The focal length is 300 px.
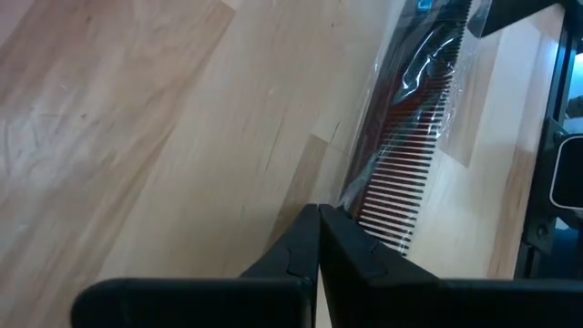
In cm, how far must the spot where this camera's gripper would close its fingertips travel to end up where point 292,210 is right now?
1.6

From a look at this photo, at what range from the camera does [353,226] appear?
0.085 meters

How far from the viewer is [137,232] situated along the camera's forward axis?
97mm

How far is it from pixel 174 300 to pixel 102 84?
0.086 meters

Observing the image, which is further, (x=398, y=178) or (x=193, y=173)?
(x=398, y=178)

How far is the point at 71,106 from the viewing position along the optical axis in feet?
0.293

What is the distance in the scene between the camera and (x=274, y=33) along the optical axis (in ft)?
0.396

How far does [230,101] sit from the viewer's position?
0.112 meters

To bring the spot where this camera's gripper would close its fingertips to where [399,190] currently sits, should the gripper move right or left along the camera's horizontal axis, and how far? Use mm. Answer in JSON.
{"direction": "right", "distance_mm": 39}

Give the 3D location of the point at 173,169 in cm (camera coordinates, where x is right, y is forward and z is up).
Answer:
(-4.2, 10.2, -0.1)

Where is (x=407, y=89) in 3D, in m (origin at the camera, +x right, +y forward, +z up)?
(0.056, 0.144, 0.038)

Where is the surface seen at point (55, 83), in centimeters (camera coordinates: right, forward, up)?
(-7.1, 8.7, 2.5)

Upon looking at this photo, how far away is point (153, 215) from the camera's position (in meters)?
0.099

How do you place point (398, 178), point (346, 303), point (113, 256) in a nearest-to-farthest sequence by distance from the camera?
point (346, 303)
point (113, 256)
point (398, 178)

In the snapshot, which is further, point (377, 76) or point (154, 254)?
point (377, 76)

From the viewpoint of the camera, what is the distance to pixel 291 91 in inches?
4.90

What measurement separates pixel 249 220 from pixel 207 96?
4.9 cm

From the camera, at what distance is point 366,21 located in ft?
0.469

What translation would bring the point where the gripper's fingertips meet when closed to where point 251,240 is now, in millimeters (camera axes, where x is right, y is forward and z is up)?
(-26, 4, -9)

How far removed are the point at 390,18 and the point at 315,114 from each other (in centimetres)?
7.0

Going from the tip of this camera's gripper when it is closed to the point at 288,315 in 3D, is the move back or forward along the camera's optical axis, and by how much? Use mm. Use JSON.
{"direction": "back", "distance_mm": 75}

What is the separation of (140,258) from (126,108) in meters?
0.049

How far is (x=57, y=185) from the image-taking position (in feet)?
0.288

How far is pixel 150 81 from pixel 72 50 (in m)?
0.023

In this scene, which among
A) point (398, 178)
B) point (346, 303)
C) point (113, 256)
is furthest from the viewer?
point (398, 178)

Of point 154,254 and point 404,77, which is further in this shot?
point 404,77

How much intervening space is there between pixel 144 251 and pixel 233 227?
31mm
